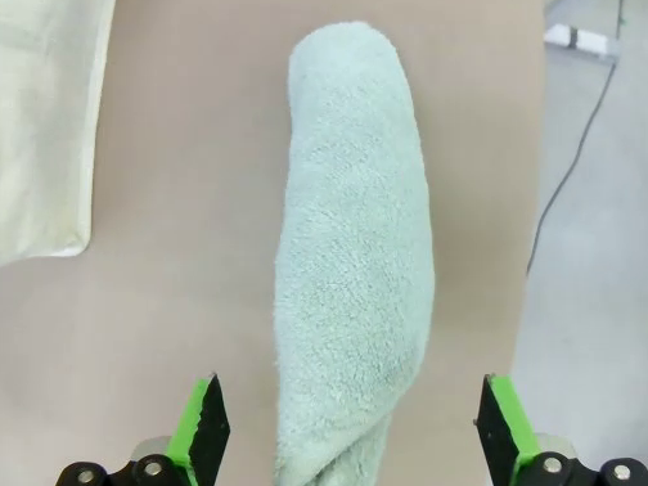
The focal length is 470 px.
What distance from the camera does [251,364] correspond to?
31.9 centimetres

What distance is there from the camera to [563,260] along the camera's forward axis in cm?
115.4

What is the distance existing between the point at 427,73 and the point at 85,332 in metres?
0.313

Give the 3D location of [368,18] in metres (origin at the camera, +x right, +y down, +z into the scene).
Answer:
(0.028, -0.146, 0.280)

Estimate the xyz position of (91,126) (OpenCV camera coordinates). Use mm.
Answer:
(-165, -84, 299)

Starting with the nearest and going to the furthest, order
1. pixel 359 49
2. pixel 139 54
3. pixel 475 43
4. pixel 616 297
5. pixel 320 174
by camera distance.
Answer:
pixel 320 174 → pixel 359 49 → pixel 475 43 → pixel 139 54 → pixel 616 297

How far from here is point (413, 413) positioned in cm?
31.3

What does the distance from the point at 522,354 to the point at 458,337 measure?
1.035 metres

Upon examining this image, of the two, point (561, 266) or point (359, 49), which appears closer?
point (359, 49)

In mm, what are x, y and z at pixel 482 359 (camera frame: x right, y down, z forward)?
(109, 80, 303)

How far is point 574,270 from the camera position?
3.785ft

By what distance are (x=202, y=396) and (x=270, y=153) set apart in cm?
20.1

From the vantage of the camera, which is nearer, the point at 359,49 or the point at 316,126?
the point at 316,126

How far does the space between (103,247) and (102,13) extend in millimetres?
172

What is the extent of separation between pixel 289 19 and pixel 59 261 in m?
0.246

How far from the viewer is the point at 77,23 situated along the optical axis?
25.9 cm

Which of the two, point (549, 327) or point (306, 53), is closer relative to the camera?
point (306, 53)

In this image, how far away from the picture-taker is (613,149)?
109.9 centimetres

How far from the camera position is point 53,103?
0.254 metres

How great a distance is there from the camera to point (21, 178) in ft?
0.772

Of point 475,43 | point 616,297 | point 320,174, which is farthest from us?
point 616,297

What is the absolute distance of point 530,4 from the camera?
0.267 m

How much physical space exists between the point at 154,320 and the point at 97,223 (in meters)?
0.084
